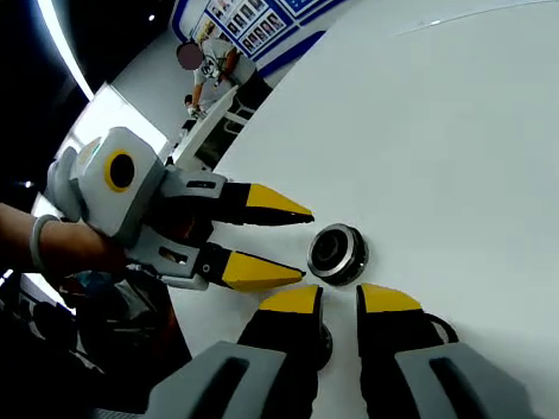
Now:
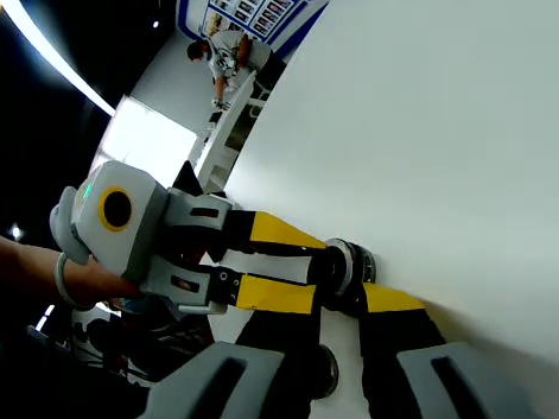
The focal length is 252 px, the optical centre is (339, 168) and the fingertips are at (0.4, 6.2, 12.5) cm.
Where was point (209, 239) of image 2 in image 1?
[204, 209]
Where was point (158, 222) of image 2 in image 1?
[154, 192]
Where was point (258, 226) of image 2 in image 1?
[253, 194]
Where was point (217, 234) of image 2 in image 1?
[214, 202]
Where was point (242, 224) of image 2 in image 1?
[238, 195]
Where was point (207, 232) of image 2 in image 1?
[203, 201]
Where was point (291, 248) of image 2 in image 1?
[282, 214]
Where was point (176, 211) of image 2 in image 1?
[172, 184]
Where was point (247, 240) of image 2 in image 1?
[243, 207]
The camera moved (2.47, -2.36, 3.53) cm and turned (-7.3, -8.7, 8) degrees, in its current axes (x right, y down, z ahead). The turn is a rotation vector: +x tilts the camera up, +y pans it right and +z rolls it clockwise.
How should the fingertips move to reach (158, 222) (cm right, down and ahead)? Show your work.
In image 1: (154, 192)
Lens distortion: too large to triangulate
Depth: about 14.2 cm
Right of the camera: about -12.9 cm
Down from the camera: about 3.9 cm
From the fingertips = (right, down, depth) - fingertips = (-12.9, 3.9, 14.2) - (0.4, 6.2, 12.5) = (-13.3, -2.3, 1.7) cm
Between the fingers? no
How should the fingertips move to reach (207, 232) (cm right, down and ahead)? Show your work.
In image 1: (203, 201)
Lens distortion: too large to triangulate
Depth: about 14.8 cm
Right of the camera: about -8.9 cm
Down from the camera: about 4.3 cm
From the fingertips = (right, down, depth) - fingertips = (-8.9, 4.3, 14.8) - (0.4, 6.2, 12.5) = (-9.3, -1.9, 2.3) cm
Between the fingers? no
